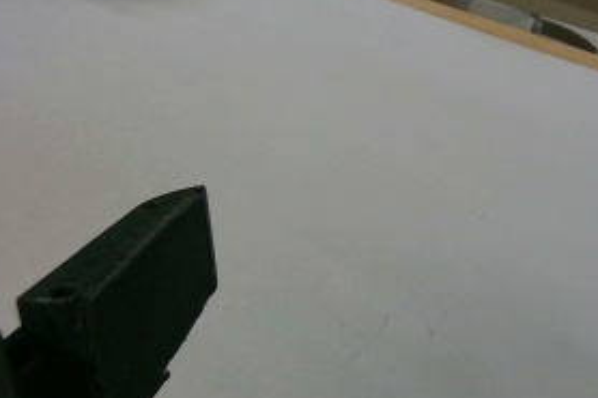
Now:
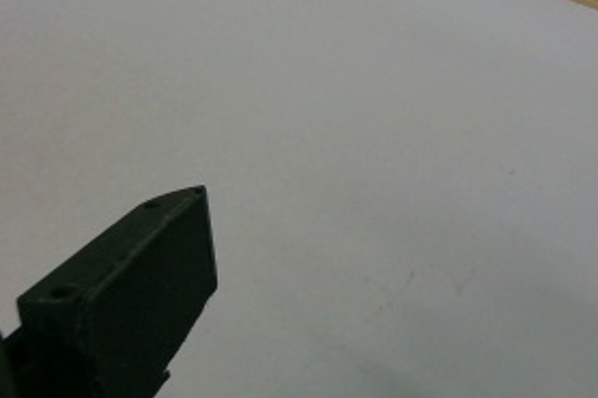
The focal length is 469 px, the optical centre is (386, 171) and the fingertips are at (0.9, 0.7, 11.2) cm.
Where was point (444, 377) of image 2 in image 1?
out of view
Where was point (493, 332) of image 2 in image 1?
[467, 370]
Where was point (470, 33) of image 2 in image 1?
[443, 85]
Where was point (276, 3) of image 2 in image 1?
[260, 61]
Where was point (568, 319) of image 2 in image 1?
[544, 354]
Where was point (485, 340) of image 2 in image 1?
[458, 379]
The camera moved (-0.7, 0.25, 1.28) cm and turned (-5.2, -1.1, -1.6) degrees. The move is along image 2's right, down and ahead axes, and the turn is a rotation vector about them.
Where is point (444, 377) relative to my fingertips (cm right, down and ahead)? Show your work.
In image 1: out of view, so can't triangulate
Depth ≈ 14.8 cm
Right of the camera = (x - centre x) × depth / focal length = (444 - 386) × 14.8 / 469 = 1.8 cm
Down from the camera = (y - centre y) × depth / focal length = (377 - 171) × 14.8 / 469 = 6.5 cm
Offset = (right, down, depth) - fingertips = (1.8, 6.5, 14.8) - (0.9, 0.7, 11.2) = (0.9, 5.8, 3.6) cm
Between the fingers? no
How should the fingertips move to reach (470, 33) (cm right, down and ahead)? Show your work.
In image 1: (443, 85)
Lens distortion: small
Without the rotation = (443, 85) rotated by (5.2, 1.1, 1.6) degrees = (457, 42)
Shift in x = 457 - 470 = -13 px
Pixels from centre = 457 - 386 = 71 px
Depth = (focal length × move right - pixels from centre × move ahead) / shift = (469 × (-0.7) - 71 × 1.28) / (-13) = (-328.3 - 90.88) / (-13) = -419.18 / (-13) = 32.2 cm
Right of the camera = (x - centre x) × depth / focal length = (470 - 386) × 32.2 / 469 = 5.8 cm
Down from the camera = (y - centre y) × depth / focal length = (33 - 171) × 32.2 / 469 = -9.5 cm
Offset = (right, down, depth) - fingertips = (5.8, -9.5, 32.2) - (0.9, 0.7, 11.2) = (4.9, -10.2, 21.0) cm
Between the fingers? no
